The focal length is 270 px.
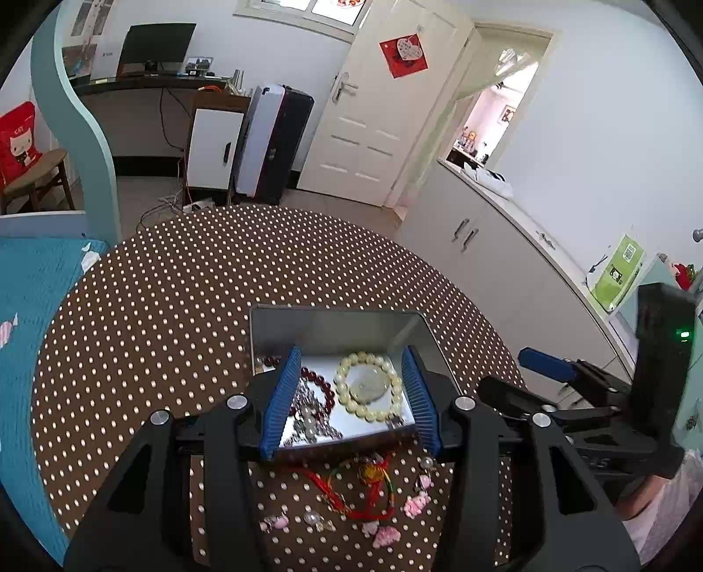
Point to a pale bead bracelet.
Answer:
(369, 390)

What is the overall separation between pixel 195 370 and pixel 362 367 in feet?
0.482

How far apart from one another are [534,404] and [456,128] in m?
2.708

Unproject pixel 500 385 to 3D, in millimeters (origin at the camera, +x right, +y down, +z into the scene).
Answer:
(88, 60, 134)

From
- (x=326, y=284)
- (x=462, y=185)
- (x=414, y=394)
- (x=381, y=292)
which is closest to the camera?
(x=414, y=394)

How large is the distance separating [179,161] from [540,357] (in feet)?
7.390

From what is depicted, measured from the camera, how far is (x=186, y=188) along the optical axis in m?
1.275

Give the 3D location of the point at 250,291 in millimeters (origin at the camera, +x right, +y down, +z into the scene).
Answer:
(-105, 8, 266)

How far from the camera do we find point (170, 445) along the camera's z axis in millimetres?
51

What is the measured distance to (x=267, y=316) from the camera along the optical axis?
0.586 ft

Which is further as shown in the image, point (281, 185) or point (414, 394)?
point (281, 185)

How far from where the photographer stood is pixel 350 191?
7.456 feet

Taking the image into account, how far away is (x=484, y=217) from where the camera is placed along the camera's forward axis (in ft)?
3.211

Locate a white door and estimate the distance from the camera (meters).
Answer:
(374, 119), 1.840 meters

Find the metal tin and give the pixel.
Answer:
(334,326)

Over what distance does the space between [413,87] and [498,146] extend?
0.880 meters

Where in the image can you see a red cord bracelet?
(352, 489)

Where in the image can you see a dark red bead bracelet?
[319,387]

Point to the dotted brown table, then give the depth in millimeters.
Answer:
(176, 286), 227 millimeters

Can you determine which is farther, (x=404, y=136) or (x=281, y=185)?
(x=404, y=136)

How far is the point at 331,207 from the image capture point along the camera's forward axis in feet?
6.878

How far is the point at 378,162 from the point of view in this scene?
2.142 meters

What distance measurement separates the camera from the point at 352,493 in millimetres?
156
